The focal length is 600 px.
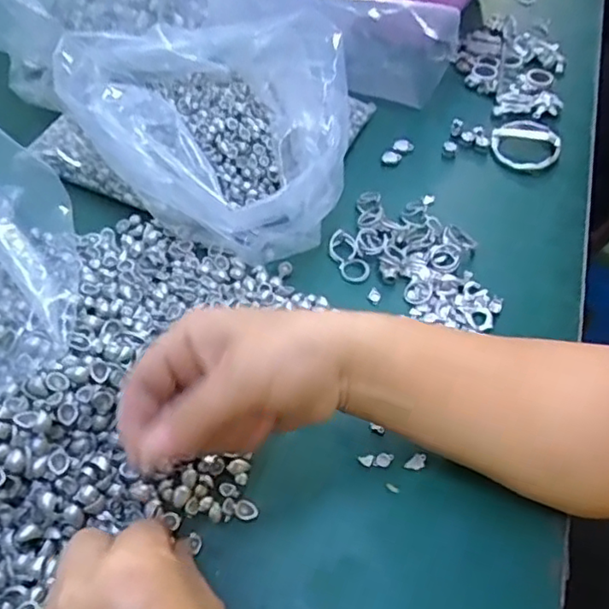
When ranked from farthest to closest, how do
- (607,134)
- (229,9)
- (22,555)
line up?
(607,134)
(229,9)
(22,555)

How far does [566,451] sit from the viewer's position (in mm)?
292

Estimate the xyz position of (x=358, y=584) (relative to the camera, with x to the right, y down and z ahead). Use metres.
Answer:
(0.028, 0.147, 0.299)

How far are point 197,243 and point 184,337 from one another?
18.1 cm

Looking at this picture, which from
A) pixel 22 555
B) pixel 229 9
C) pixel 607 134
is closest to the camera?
pixel 22 555

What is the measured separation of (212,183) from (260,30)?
0.422 feet

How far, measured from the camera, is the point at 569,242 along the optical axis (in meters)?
0.447

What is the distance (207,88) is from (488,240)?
24.8 cm

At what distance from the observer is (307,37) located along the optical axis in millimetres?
486

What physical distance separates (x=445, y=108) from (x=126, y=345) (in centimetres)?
36.0

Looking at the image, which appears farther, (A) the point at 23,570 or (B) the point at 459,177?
(B) the point at 459,177

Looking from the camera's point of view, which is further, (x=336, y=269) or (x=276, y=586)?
(x=336, y=269)

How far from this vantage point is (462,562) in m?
0.304

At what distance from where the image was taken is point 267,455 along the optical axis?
34.7cm

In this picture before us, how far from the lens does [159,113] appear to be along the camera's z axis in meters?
0.474

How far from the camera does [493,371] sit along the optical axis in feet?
0.973

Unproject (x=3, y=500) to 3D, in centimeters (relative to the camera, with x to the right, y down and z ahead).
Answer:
(-15.1, 10.0, 31.3)

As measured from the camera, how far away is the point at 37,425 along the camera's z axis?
0.325 meters

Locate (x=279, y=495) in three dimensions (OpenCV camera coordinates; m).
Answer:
(-0.014, 0.108, 0.332)

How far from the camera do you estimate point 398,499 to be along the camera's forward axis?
0.328m

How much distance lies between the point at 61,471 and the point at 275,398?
132mm

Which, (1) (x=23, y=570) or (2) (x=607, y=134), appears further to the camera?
(2) (x=607, y=134)

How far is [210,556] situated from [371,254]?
0.777 ft
